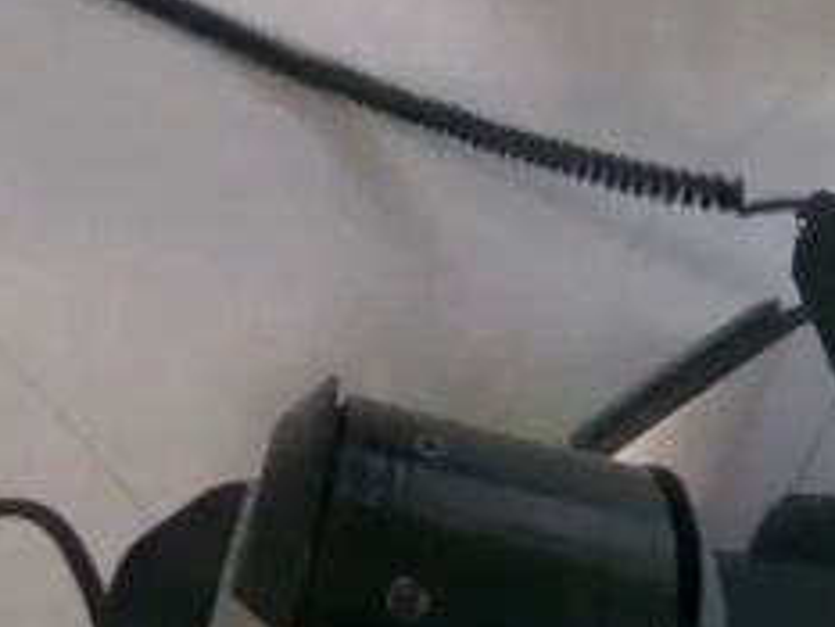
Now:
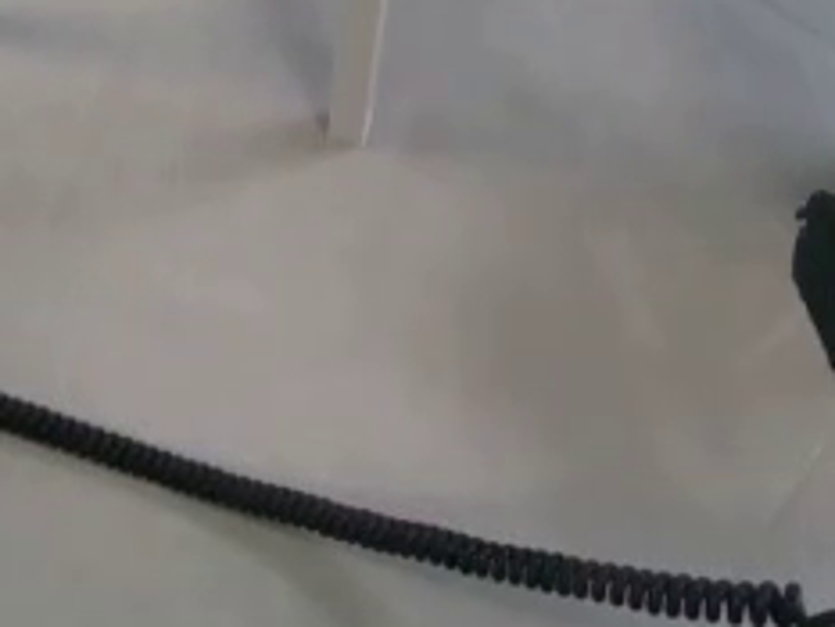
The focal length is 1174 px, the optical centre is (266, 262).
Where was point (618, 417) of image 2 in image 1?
[625, 32]
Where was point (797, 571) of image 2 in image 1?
[746, 166]
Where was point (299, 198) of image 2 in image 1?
out of view
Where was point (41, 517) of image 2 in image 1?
[115, 63]
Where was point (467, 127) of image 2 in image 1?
out of view
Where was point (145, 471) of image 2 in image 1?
[208, 33]
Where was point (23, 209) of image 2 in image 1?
out of view
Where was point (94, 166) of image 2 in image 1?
out of view
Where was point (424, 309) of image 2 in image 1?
out of view
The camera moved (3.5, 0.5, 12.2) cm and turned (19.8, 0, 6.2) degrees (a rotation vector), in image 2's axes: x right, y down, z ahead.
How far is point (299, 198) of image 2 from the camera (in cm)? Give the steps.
Match in image 1: out of view, so can't triangulate
Estimated depth ≈ 86.8 cm
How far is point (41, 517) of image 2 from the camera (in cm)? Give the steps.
Match in image 1: (115, 63)
Lens distortion: small
Without the rotation = (115, 63) rotated by (-19.8, 0, -6.2) degrees = (116, 490)
Shift in x = 116 - 41 = 75 px
Pixels from centre = 116 - 266 = -150 px
Depth = (focal length · move right - pixels from centre · move ahead) / shift = (1174 · 3.5 - (-150) · 12.2) / 75 = (4109 - (-1830)) / 75 = 5939 / 75 = 79.2 cm
